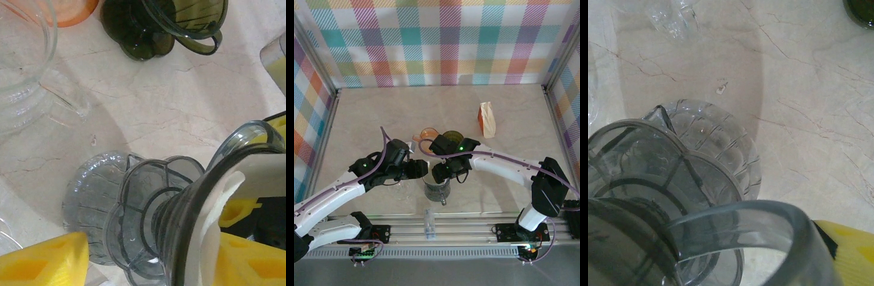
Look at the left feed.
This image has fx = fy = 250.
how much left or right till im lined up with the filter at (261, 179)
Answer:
right: 2.0in
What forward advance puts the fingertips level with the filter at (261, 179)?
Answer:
0.9in
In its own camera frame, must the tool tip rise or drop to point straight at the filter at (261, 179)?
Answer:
up
